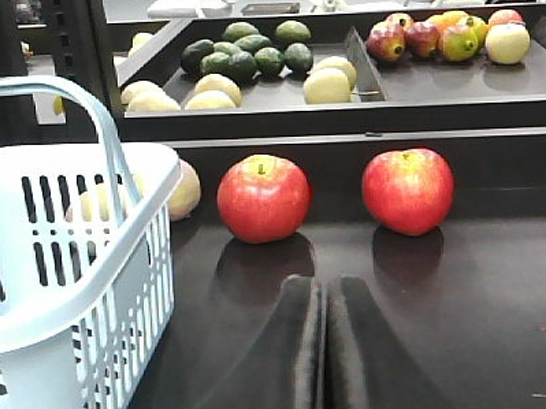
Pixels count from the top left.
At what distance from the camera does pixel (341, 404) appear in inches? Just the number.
3.6
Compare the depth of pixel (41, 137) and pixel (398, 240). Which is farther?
pixel (41, 137)
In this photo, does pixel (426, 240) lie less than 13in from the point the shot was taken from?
no
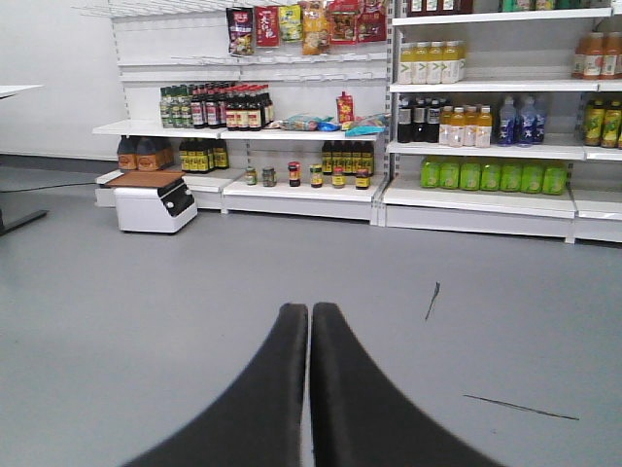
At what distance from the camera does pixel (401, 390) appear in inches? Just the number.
55.8
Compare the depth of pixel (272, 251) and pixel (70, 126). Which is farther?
pixel (70, 126)
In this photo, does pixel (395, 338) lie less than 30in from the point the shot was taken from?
no
